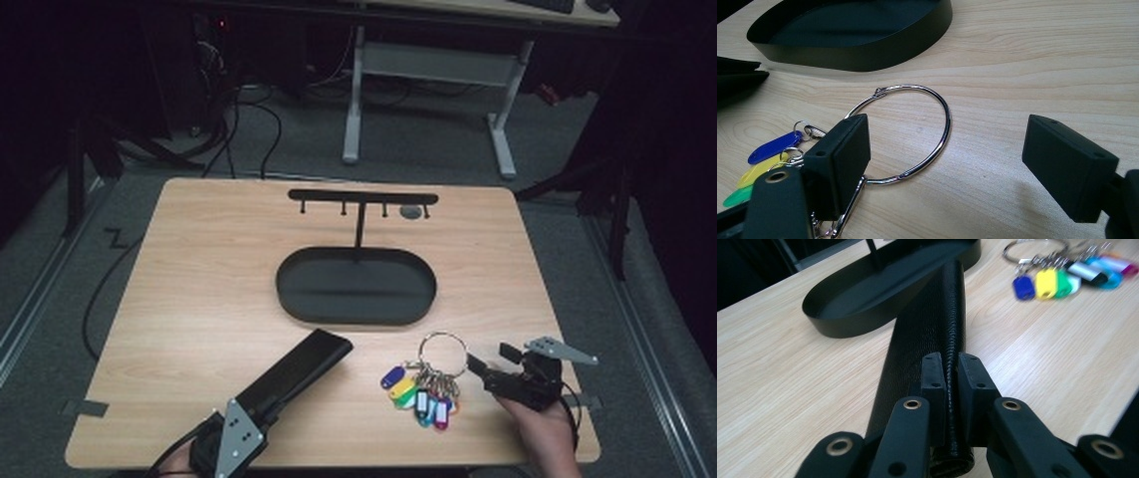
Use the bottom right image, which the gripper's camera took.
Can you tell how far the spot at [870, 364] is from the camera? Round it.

0.23 m or so.

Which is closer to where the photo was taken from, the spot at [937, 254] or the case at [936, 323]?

The case at [936, 323], it seems.

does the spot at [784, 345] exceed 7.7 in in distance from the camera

Yes

